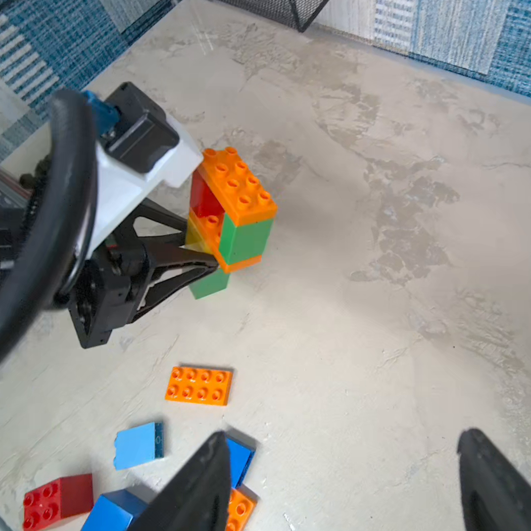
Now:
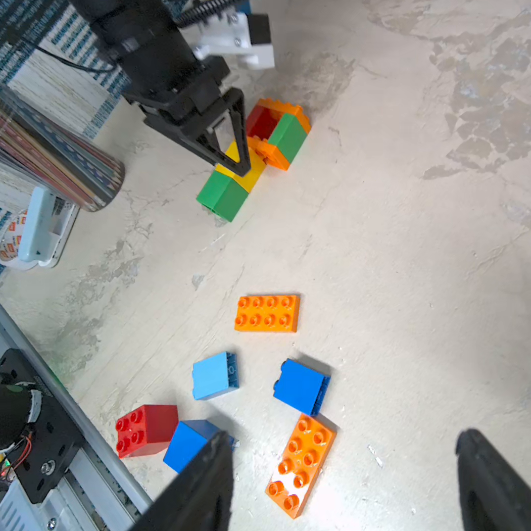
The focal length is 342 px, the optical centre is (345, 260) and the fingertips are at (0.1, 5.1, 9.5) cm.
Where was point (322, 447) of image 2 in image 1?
[243, 517]
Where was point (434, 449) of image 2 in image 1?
[339, 516]
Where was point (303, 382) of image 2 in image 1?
[236, 453]
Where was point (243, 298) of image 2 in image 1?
[176, 369]
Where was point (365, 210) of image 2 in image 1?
[299, 299]
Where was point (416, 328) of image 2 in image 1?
[332, 410]
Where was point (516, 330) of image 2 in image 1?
[407, 418]
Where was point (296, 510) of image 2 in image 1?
out of view
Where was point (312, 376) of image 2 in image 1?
[241, 448]
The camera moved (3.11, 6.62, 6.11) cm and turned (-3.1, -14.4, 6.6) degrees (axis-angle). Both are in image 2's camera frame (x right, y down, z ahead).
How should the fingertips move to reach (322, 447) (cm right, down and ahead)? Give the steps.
Match in image 1: (243, 517)
Lens distortion: small, but non-square pixels can throw off triangulation
Depth by eye ≈ 27.0 cm
Right of the camera ≈ -1.7 cm
Down from the camera ≈ 13.8 cm
From the fingertips = (right, down, depth) - fingertips = (-1.7, 13.8, 27.0) - (0.1, 5.1, 9.5) = (-1.8, 8.7, 17.5) cm
Is that point where the fingertips would close? no
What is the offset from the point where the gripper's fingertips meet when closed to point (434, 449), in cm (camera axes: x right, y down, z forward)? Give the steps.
Match in image 1: (339, 516)
Lens distortion: small, but non-square pixels can throw off triangulation
Depth by eye ≈ 25.1 cm
Right of the camera ≈ 6.6 cm
Down from the camera ≈ 12.9 cm
From the fingertips = (right, down, depth) - fingertips = (6.6, 12.9, 25.1) - (0.1, 5.1, 9.5) = (6.5, 7.8, 15.6) cm
Is that point where the fingertips would close? no
